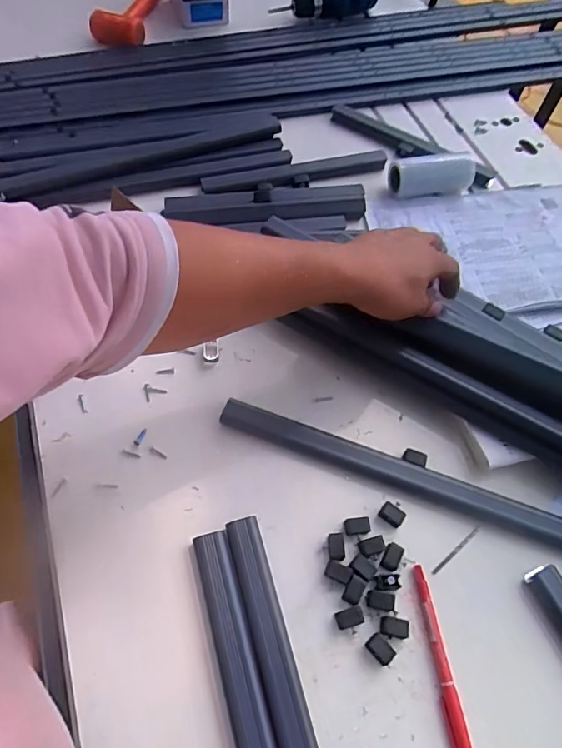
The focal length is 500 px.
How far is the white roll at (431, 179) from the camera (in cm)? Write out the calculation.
Endpoints: (387, 179), (475, 172)
True size: about 11.9 cm
Size in the image = sqrt((475 - 387)^2 + (179 - 172)^2) = 88 px
Distance = focal length * true size / size in the image = 500 * 11.9 / 88 = 67.6 cm
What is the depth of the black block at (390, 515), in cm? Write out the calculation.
Endpoints: (381, 506), (403, 522)
True size: about 2.4 cm
Size in the image = sqrt((403 - 381)^2 + (522 - 506)^2) = 27 px
Distance = focal length * true size / size in the image = 500 * 2.4 / 27 = 44.4 cm
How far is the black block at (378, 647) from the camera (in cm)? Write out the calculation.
Endpoints: (369, 637), (392, 660)
True size: about 2.6 cm
Size in the image = sqrt((392 - 369)^2 + (660 - 637)^2) = 33 px
Distance = focal length * true size / size in the image = 500 * 2.6 / 33 = 39.4 cm
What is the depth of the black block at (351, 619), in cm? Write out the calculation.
Endpoints: (336, 623), (362, 612)
True size: about 2.4 cm
Size in the image = sqrt((362 - 336)^2 + (623 - 612)^2) = 28 px
Distance = focal length * true size / size in the image = 500 * 2.4 / 28 = 42.9 cm
